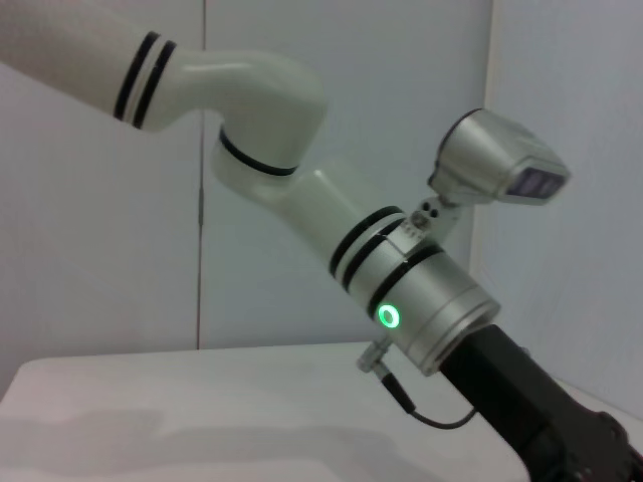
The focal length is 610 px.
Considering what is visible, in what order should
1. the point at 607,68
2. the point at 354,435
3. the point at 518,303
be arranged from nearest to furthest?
the point at 354,435
the point at 607,68
the point at 518,303

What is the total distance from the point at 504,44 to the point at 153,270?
524mm

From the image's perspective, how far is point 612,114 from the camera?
627mm

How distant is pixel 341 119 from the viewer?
76.4cm

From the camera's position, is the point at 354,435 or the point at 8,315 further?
the point at 8,315

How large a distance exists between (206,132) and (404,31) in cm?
28.0

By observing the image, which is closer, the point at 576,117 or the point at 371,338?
the point at 576,117

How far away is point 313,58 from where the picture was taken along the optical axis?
29.18 inches

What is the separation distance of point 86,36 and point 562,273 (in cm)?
56.0

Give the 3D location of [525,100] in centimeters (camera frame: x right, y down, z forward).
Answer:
(24.2, -17.5, 75.0)

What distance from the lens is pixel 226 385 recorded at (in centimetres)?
62.3

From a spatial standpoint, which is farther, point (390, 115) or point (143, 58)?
point (390, 115)

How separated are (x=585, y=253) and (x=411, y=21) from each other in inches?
13.96

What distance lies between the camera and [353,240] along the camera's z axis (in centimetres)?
37.2

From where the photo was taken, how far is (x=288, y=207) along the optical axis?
39.1 centimetres

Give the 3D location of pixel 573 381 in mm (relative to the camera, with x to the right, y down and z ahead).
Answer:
(274, 154, 687)

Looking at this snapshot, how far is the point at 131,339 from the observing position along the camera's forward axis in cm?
72.5

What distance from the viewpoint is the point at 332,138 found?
76.4cm

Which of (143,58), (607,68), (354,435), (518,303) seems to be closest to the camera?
(143,58)

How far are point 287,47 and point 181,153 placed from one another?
17.9 cm

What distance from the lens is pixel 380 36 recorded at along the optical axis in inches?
29.98

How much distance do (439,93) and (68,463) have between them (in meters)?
0.601

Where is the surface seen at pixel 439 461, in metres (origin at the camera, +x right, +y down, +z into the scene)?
(0.089, 0.174, 0.488)
